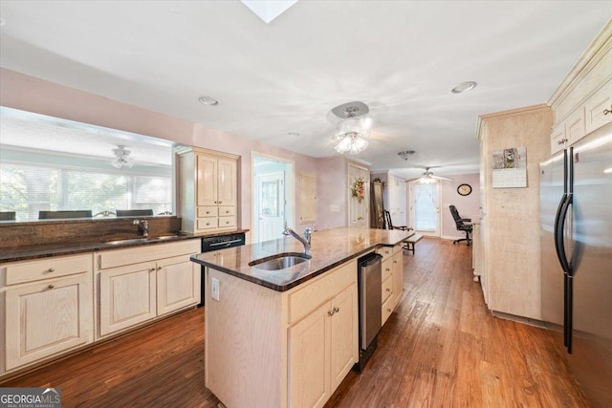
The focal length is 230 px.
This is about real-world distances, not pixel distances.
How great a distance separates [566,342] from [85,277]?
3.81m

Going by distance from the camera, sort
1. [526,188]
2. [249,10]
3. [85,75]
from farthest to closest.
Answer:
[526,188]
[85,75]
[249,10]

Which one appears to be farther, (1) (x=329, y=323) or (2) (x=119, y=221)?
(2) (x=119, y=221)

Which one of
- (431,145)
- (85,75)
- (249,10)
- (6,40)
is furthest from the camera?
(431,145)

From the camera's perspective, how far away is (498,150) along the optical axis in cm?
255

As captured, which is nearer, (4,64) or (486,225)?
(4,64)

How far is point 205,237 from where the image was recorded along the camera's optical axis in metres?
2.86

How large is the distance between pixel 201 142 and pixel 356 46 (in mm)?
2331

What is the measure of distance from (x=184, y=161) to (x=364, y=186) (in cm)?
399

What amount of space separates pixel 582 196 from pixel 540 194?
3.32 ft

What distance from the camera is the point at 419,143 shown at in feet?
12.5

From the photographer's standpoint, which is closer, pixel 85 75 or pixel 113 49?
pixel 113 49

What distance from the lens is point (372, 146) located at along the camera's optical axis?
13.2 ft

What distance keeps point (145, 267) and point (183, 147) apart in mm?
1533

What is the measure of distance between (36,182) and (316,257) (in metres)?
6.46

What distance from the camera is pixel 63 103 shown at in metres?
2.02

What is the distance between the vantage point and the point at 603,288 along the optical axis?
3.92 ft

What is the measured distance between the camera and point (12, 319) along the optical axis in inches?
64.2

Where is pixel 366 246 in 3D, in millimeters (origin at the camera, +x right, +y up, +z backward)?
(517, -366, -1923)

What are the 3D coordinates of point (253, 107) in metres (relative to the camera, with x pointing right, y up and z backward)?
(-0.56, 1.04, -2.43)

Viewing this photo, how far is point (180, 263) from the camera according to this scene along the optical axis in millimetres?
2613

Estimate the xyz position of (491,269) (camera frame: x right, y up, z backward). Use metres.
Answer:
(2.13, -0.76, -2.60)

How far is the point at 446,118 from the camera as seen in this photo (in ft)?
8.82
